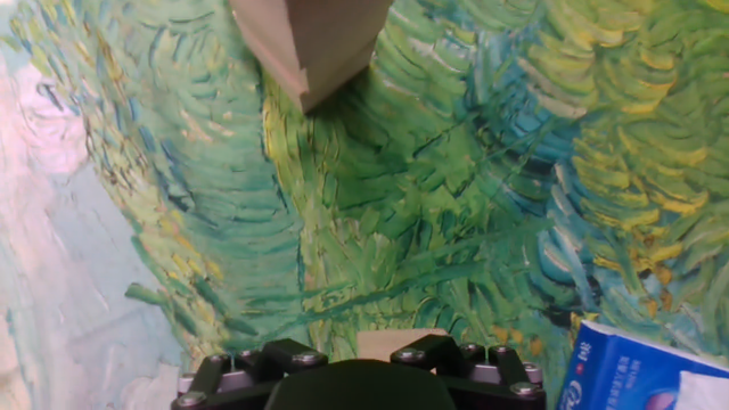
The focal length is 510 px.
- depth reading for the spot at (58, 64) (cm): 34
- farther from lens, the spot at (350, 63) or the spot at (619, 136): spot at (619, 136)
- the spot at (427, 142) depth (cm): 36
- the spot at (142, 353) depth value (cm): 34
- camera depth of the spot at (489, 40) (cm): 36
